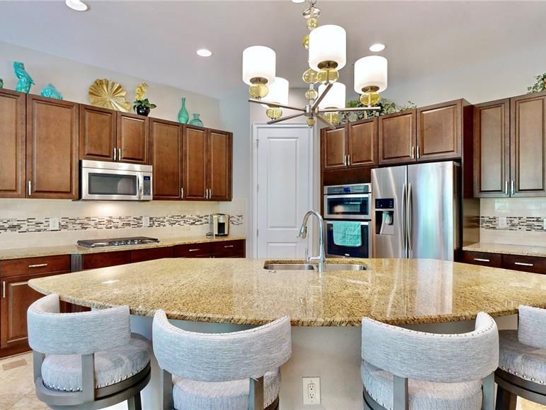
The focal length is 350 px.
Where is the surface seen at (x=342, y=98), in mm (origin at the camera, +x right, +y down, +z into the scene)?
(492, -753, 2447)

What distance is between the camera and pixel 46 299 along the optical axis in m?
1.48

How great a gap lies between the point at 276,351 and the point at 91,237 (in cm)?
328

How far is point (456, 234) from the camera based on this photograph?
321 cm

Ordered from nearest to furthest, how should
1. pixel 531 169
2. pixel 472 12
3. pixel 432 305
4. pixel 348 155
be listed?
1. pixel 432 305
2. pixel 472 12
3. pixel 531 169
4. pixel 348 155

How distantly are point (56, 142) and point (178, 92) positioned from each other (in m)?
1.74

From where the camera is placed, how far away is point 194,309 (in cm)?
128

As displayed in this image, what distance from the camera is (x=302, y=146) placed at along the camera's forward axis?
14.6ft

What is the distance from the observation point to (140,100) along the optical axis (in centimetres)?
390

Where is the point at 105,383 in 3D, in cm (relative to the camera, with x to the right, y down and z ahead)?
(-62, 66, 129)

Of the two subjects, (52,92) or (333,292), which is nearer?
(333,292)

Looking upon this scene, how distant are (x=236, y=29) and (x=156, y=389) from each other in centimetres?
271

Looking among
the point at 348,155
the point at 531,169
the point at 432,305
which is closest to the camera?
the point at 432,305

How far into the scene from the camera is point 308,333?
4.86ft

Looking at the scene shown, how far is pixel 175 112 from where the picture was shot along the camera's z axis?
4.52 m

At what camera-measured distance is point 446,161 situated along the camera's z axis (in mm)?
3367

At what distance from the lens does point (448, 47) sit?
3.25 meters

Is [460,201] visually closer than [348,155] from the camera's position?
Yes

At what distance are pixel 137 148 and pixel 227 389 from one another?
10.5 ft

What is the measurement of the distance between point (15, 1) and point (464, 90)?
4.19 meters

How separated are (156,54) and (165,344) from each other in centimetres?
318

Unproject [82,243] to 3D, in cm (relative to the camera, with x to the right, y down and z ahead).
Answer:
(-187, 37, 342)
